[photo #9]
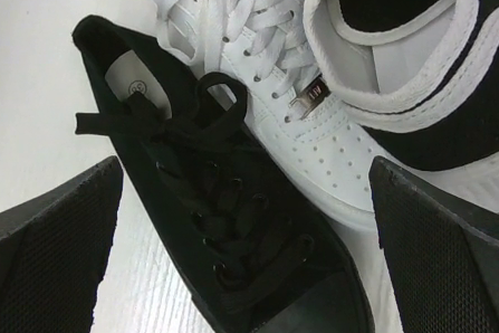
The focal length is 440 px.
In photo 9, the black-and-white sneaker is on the right.
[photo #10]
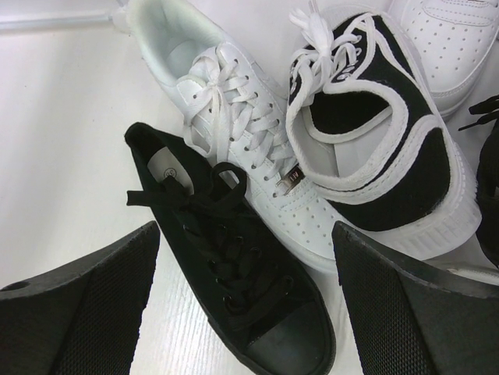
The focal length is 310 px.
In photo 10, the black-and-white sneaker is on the right.
